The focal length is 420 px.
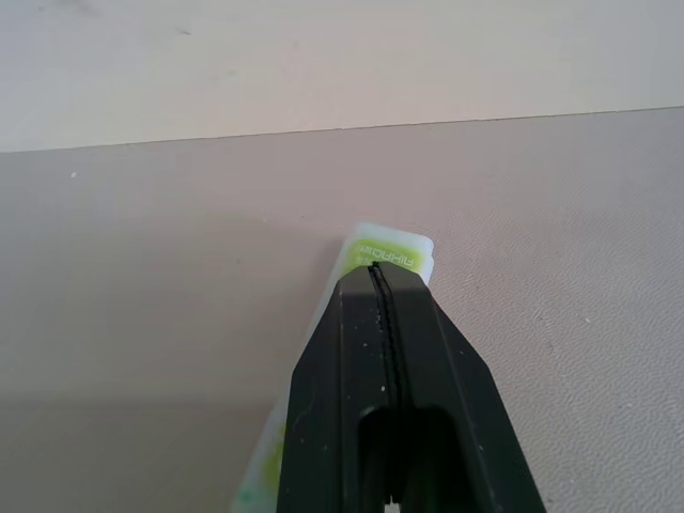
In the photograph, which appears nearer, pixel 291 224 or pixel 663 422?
pixel 663 422

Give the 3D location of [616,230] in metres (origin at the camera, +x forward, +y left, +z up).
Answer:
(0.120, -0.080, 0.007)

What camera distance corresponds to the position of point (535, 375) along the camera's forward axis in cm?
9.3

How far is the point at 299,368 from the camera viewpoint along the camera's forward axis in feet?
0.217

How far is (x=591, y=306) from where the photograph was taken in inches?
4.11

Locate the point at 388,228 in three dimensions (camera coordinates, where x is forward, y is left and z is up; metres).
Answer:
(0.122, -0.015, 0.008)

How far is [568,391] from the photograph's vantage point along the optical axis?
0.091 meters

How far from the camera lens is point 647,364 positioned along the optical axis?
0.093 m

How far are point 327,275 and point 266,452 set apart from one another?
0.183 ft

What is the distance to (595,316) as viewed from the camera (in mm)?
102

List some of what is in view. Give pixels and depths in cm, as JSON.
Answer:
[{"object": "light-green highlighter", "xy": [387, 252], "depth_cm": 10.8}]

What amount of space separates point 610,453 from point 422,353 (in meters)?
0.052

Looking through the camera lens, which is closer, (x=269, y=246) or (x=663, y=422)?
(x=663, y=422)

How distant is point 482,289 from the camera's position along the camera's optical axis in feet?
0.363

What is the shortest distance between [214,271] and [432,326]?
77 millimetres

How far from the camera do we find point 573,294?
0.352ft

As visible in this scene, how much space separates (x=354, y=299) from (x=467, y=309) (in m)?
0.046

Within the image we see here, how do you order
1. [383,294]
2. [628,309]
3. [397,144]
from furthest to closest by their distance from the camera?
[397,144] > [628,309] > [383,294]
